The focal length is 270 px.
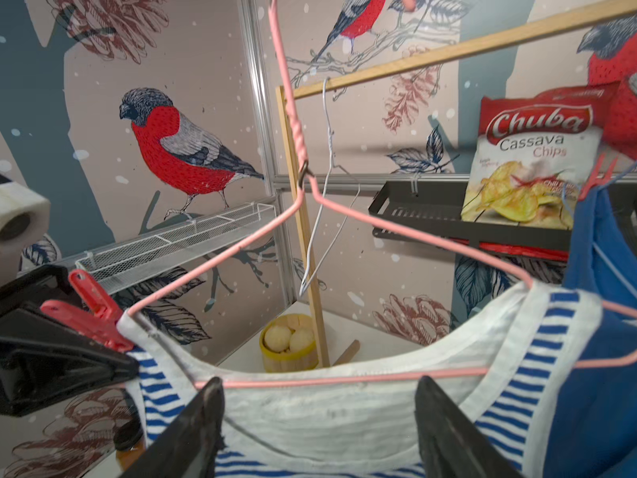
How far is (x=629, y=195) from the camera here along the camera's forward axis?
406 millimetres

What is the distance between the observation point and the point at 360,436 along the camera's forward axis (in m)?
0.20

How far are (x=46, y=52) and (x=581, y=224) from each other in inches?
33.25

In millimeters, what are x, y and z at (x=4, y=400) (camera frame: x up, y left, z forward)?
(-93, 195, 166)

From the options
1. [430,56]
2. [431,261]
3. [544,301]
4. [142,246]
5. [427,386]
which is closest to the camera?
[427,386]

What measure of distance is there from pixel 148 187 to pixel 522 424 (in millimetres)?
719

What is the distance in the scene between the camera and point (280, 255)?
38.33 inches

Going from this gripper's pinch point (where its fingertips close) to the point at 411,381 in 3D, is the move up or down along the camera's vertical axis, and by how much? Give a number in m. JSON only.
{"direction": "down", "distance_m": 0.041}

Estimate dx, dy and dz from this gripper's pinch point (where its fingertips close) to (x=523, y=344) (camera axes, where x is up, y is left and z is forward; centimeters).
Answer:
(-0.9, -12.2, 6.5)

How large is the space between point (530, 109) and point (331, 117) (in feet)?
1.43

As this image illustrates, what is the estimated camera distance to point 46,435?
518mm

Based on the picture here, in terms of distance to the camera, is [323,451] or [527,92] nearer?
[323,451]

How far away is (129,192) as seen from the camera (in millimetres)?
584

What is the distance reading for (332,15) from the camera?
0.64 metres

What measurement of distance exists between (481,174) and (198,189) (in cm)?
65.6

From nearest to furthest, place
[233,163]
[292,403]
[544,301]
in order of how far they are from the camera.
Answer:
[544,301]
[292,403]
[233,163]

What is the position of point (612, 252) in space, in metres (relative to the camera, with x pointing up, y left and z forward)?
(-0.013, -0.310, 0.282)

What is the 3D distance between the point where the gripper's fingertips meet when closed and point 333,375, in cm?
10.5

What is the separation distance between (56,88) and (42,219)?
497 millimetres

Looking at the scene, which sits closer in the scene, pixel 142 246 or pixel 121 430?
pixel 121 430

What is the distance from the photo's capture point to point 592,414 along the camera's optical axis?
24.5cm

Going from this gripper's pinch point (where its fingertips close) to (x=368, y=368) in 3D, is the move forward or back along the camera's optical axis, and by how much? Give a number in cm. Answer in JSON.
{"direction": "forward", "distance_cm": 9.4}

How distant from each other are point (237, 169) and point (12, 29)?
0.46 m

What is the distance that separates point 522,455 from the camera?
0.18m

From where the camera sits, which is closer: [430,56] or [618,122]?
[430,56]

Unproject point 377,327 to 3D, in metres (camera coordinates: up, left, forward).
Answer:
(-0.259, -0.186, 0.847)

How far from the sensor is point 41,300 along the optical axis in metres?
0.19
